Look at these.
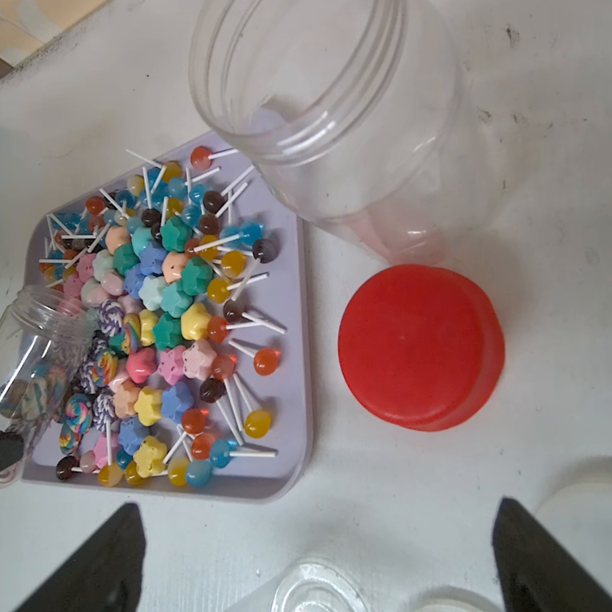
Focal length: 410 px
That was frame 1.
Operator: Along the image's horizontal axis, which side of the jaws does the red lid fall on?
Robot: right
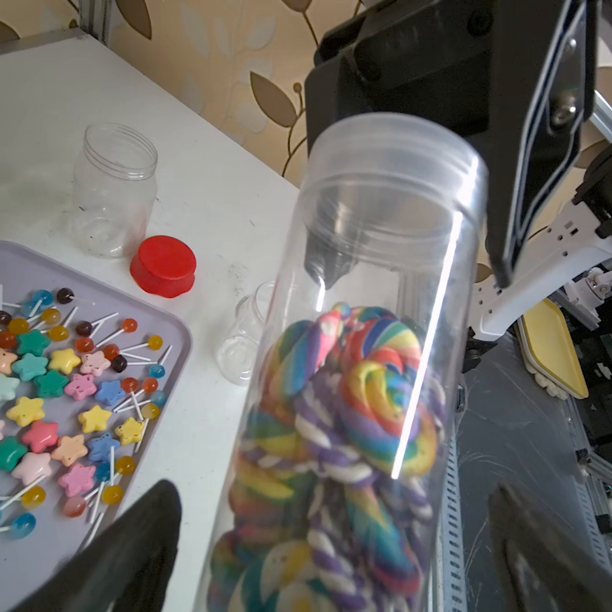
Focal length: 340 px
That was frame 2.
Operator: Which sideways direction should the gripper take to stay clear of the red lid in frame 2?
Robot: right
